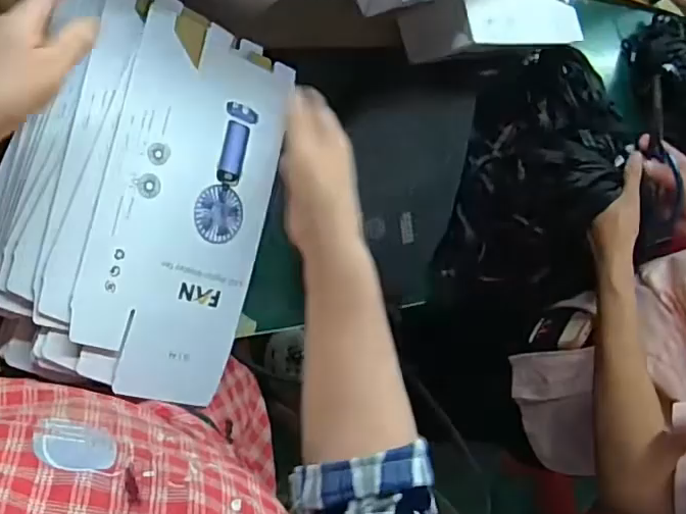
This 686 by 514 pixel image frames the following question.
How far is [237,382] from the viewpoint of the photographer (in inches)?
22.56

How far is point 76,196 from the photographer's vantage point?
16.04 inches

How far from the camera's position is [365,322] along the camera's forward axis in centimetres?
43.8

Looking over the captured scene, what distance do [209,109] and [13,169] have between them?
15.9cm

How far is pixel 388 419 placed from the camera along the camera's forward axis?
42.2 centimetres

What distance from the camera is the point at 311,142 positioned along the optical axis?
45.1 centimetres

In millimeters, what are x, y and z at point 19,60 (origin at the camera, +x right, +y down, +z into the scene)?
(-168, -107, 293)

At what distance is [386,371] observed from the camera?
1.414 ft

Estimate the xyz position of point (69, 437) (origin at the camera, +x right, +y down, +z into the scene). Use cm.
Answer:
(-13.6, 9.8, 29.8)

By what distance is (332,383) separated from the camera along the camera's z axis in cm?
43.0

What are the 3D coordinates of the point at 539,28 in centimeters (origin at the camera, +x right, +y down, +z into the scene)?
(23.5, -23.5, 65.0)

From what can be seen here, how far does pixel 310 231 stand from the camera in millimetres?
444

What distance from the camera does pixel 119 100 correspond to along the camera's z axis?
0.42 meters
